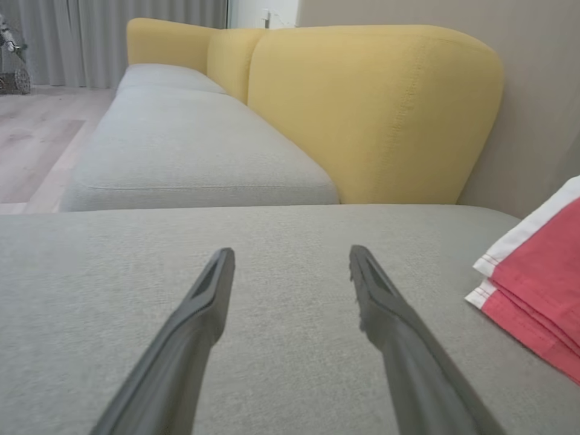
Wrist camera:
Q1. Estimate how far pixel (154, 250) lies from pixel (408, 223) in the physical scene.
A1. I get 0.351 m.

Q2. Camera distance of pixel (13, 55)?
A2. Pixel (13, 55) sits about 2.325 m away.

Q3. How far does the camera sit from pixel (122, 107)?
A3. Close to 0.928 m.

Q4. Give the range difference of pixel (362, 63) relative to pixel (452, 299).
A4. It's 0.380 m farther away.

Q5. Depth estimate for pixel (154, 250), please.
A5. Somewhere near 0.296 m.

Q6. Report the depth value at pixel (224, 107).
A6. 1.080 m from the camera.

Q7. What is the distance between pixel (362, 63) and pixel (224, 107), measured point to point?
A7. ~0.574 m

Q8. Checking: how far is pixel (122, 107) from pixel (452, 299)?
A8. roughly 1.030 m

